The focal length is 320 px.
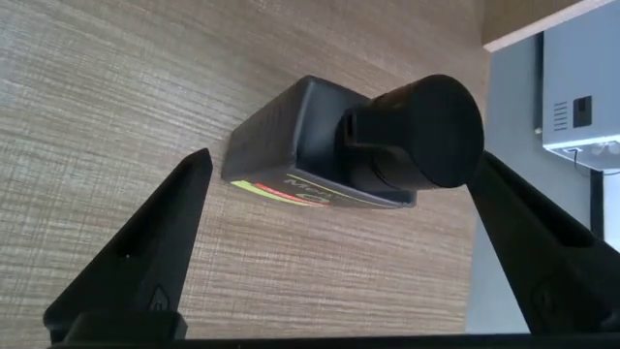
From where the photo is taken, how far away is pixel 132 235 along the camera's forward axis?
78 mm

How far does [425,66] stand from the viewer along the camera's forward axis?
0.894 feet

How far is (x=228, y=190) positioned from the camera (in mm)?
181
